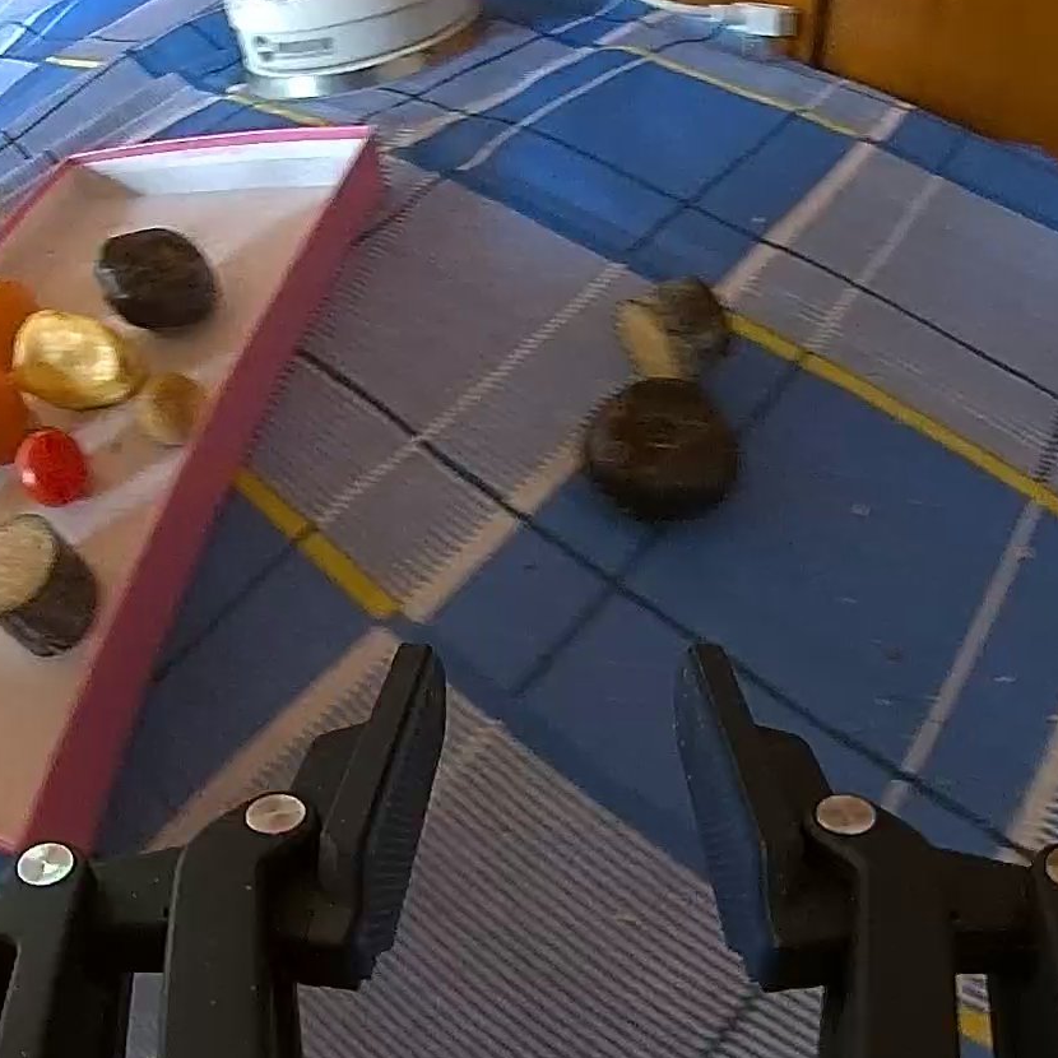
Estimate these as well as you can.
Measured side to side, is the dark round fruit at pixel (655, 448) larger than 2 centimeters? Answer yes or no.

yes

